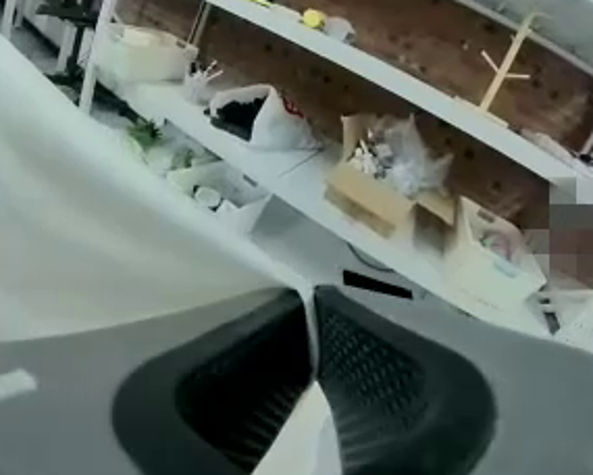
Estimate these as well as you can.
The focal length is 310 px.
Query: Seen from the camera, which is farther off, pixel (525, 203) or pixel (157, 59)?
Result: pixel (525, 203)
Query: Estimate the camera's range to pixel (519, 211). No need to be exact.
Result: about 122 cm
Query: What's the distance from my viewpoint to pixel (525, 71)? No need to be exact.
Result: about 95 cm
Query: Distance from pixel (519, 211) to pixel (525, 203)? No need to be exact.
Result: about 5 cm
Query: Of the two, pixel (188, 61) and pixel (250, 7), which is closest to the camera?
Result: pixel (250, 7)
